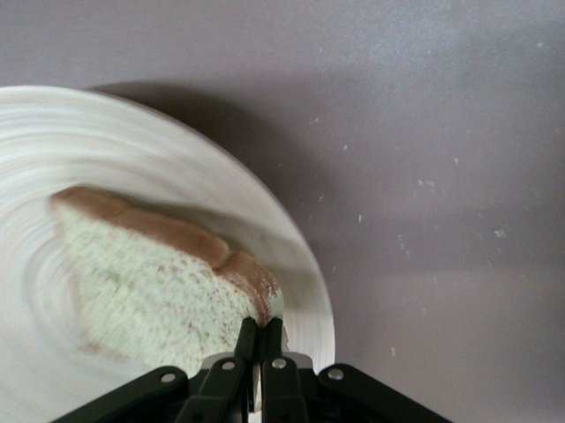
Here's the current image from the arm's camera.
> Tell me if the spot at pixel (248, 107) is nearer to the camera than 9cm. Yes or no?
No.
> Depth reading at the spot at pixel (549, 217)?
~20.0cm.
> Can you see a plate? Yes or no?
Yes.
